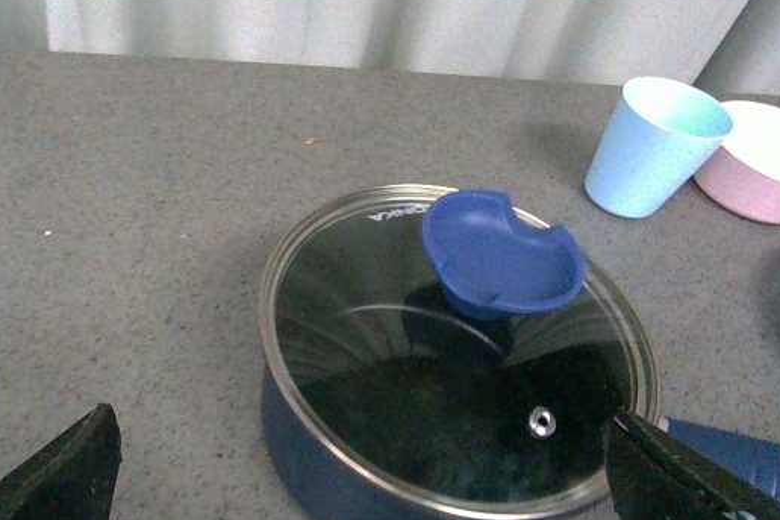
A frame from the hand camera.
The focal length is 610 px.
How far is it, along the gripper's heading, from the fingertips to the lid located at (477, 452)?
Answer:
Roughly 3.4 in
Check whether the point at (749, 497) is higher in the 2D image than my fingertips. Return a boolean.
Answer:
False
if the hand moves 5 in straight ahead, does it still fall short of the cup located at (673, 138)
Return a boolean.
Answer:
True
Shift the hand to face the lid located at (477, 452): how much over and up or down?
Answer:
2.2 in to the right, 3.5 in down
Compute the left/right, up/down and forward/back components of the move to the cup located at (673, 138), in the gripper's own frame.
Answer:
9.4 in to the right, 1.4 in down, 12.6 in forward
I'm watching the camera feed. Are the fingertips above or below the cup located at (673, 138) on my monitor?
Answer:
Below
